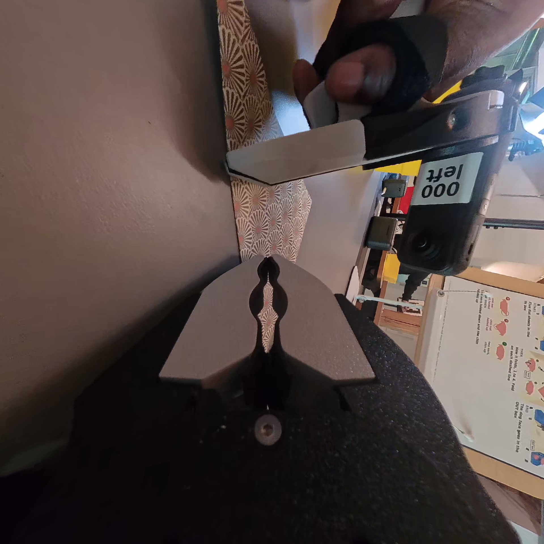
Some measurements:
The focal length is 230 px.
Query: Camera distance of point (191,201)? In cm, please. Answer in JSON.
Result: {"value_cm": 9.5}
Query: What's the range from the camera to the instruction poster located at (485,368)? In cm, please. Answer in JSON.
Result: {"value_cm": 39.6}
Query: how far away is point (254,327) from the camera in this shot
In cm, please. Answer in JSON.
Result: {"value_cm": 8.0}
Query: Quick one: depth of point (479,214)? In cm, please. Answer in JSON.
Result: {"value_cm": 14.5}
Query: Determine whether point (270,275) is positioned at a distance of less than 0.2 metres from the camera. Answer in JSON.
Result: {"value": true}
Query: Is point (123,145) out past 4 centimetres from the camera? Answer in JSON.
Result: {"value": true}
